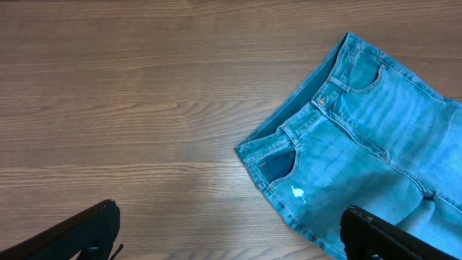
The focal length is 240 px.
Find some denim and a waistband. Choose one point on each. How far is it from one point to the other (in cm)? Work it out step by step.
Denim: at (356, 145), depth ≈ 45.5 cm
Waistband: at (257, 145), depth ≈ 45.7 cm
Difference in the image plane ≈ 19.5 cm
Depth difference = 45.7 - 45.5 = 0.2 cm
Total distance = sqrt(difference in the image plane^2 + depth difference^2) = sqrt(19.5^2 + 0.2^2) = 19.5 cm
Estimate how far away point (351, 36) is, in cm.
50.0
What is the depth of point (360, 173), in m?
0.44
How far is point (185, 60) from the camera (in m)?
0.51
